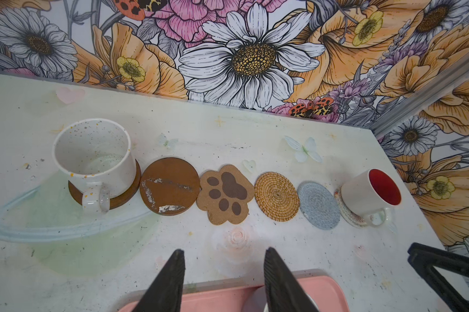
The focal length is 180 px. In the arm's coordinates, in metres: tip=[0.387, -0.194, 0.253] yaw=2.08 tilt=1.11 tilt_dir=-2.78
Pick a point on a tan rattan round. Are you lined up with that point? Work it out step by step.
Tan rattan round: at (277, 195)
Spot straight below the gripper: (180, 286)
Offset right in the image ≈ 0.191 m
Offset up in the image ≈ 0.156 m
Image right, in the arm's axes = (cos(yaw), sin(yaw)) = (cos(2.08), sin(2.08)) = (-0.487, 0.873)
Image up, in the arm's axes = (-sin(yaw), cos(yaw)) = (-0.873, -0.487)
Move = offset right * image right + offset up * image up = 0.191 * (-0.487, 0.873) + 0.156 * (-0.873, -0.487) = (-0.229, 0.091) m
New position = tip + move = (0.387, -0.194) + (-0.229, 0.091) = (0.158, -0.103) m
Length of the move = sqrt((-0.229)^2 + 0.091^2) = 0.246 m
Lined up (within 0.02 m)? 0.246 >= 0.02, so no
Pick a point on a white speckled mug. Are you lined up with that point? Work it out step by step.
White speckled mug: at (96, 157)
Spot straight below the gripper: (180, 286)
Offset right in the image ≈ -0.169 m
Offset up in the image ≈ 0.173 m
Image right, in the arm's axes = (cos(yaw), sin(yaw)) = (cos(2.08), sin(2.08)) = (-0.487, 0.873)
Image up, in the arm's axes = (-sin(yaw), cos(yaw)) = (-0.873, -0.487)
Move = offset right * image right + offset up * image up = -0.169 * (-0.487, 0.873) + 0.173 * (-0.873, -0.487) = (-0.069, -0.232) m
New position = tip + move = (0.387, -0.194) + (-0.069, -0.232) = (0.318, -0.426) m
Length of the move = sqrt((-0.069)^2 + (-0.232)^2) = 0.242 m
Lined up (within 0.02 m)? 0.242 >= 0.02, so no
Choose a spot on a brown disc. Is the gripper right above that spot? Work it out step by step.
Brown disc: at (126, 195)
Spot straight below the gripper: (180, 286)
Offset right in the image ≈ -0.108 m
Offset up in the image ≈ 0.121 m
Image right, in the arm's axes = (cos(yaw), sin(yaw)) = (cos(2.08), sin(2.08)) = (-0.487, 0.873)
Image up, in the arm's axes = (-sin(yaw), cos(yaw)) = (-0.873, -0.487)
Move = offset right * image right + offset up * image up = -0.108 * (-0.487, 0.873) + 0.121 * (-0.873, -0.487) = (-0.053, -0.153) m
New position = tip + move = (0.387, -0.194) + (-0.053, -0.153) = (0.334, -0.347) m
Length of the move = sqrt((-0.053)^2 + (-0.153)^2) = 0.162 m
Lined up (within 0.02 m)? 0.162 >= 0.02, so no
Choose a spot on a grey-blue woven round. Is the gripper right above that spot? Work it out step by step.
Grey-blue woven round: at (318, 205)
Spot straight below the gripper: (180, 286)
Offset right in the image ≈ 0.295 m
Offset up in the image ≈ 0.145 m
Image right, in the arm's axes = (cos(yaw), sin(yaw)) = (cos(2.08), sin(2.08)) = (-0.487, 0.873)
Image up, in the arm's axes = (-sin(yaw), cos(yaw)) = (-0.873, -0.487)
Move = offset right * image right + offset up * image up = 0.295 * (-0.487, 0.873) + 0.145 * (-0.873, -0.487) = (-0.270, 0.187) m
New position = tip + move = (0.387, -0.194) + (-0.270, 0.187) = (0.117, -0.007) m
Length of the move = sqrt((-0.270)^2 + 0.187^2) = 0.328 m
Lined up (within 0.02 m)? 0.328 >= 0.02, so no
